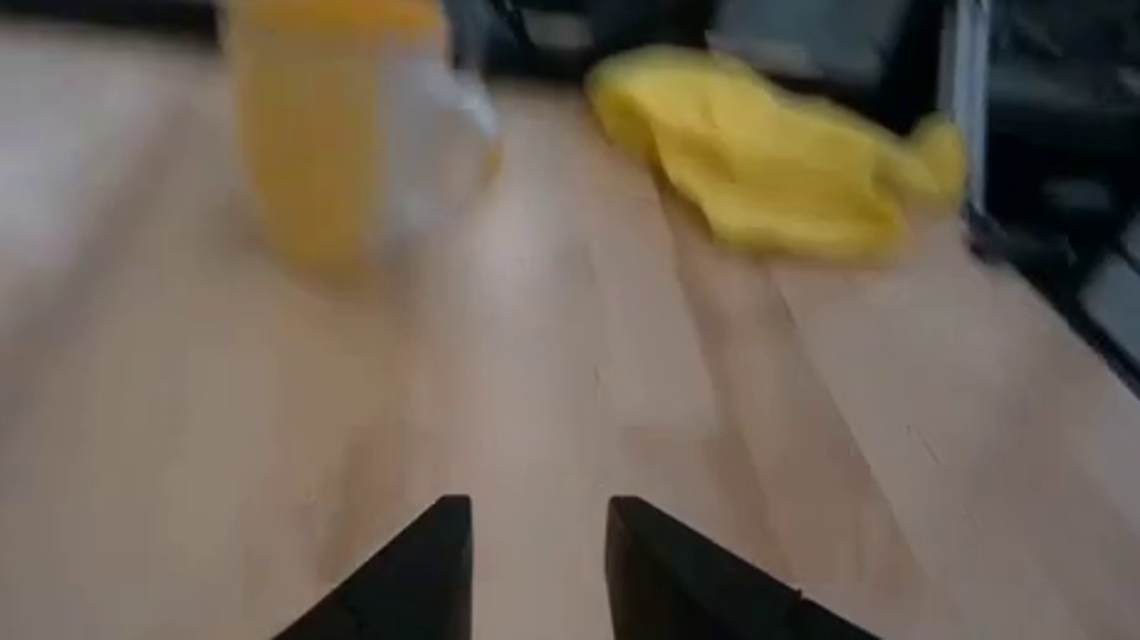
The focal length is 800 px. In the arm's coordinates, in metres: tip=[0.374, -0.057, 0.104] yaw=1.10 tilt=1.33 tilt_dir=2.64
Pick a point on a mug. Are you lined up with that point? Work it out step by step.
Mug: pixel (332, 112)
Going straight down, the gripper lands: below the picture
Gap right in the picture ≈ -0.065 m
Gap up in the picture ≈ 0.220 m
Picture right, in the arm's axes = (cos(yaw), sin(yaw)) = (cos(1.10), sin(1.10)) = (0.454, 0.891)
Picture up, in the arm's axes = (-sin(yaw), cos(yaw)) = (-0.891, 0.454)
Move = gap right × picture right + gap up × picture up = -0.065 × (0.454, 0.891) + 0.220 × (-0.891, 0.454) = (-0.226, 0.042) m
New position = tip + move = (0.374, -0.057) + (-0.226, 0.042) = (0.148, -0.015) m
Distance to move = √((-0.226)² + 0.042²) = 0.230 m
Lined up (within 0.02 m)? 0.230 ≥ 0.02, so no
